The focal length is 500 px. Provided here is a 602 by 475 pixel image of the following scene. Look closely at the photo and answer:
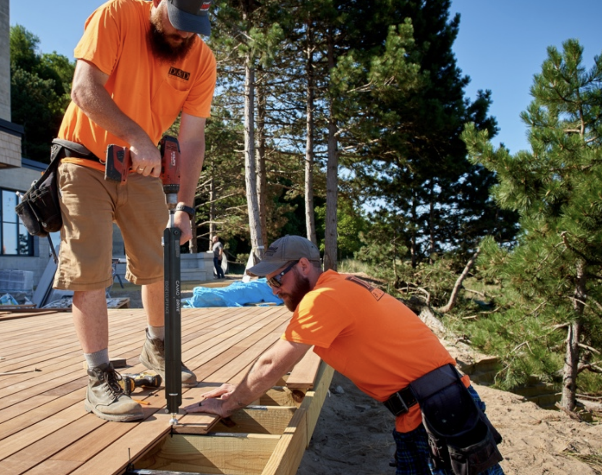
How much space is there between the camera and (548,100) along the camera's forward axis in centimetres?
615

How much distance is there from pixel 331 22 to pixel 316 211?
19.1 meters

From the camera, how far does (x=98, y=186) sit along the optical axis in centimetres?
219

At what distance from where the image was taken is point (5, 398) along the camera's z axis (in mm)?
2354

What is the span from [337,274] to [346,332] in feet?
0.87

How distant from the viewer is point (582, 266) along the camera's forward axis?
19.5ft

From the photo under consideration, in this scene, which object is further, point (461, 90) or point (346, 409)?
point (461, 90)

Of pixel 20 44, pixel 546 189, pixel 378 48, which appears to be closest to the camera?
pixel 546 189

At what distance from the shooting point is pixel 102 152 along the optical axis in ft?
7.19

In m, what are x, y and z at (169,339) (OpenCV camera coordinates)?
(-0.52, 0.40, 1.97)

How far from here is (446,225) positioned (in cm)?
1488

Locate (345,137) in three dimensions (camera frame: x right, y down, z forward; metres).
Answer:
(1.42, -3.19, 15.91)

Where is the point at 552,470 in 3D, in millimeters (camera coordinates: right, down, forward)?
(2020, 1868, 4008)

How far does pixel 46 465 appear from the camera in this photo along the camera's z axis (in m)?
1.61

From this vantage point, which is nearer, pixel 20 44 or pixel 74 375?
pixel 74 375

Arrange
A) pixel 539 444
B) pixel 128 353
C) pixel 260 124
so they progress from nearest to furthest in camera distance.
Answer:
pixel 128 353 < pixel 539 444 < pixel 260 124

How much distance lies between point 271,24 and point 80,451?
13239mm

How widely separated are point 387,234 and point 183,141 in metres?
13.1

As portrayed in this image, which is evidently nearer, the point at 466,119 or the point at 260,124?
the point at 466,119

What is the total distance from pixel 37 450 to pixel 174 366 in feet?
1.71

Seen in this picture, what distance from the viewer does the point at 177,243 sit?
6.63ft

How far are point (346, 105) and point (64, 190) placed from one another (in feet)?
39.4

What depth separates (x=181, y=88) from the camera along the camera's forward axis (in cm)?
245
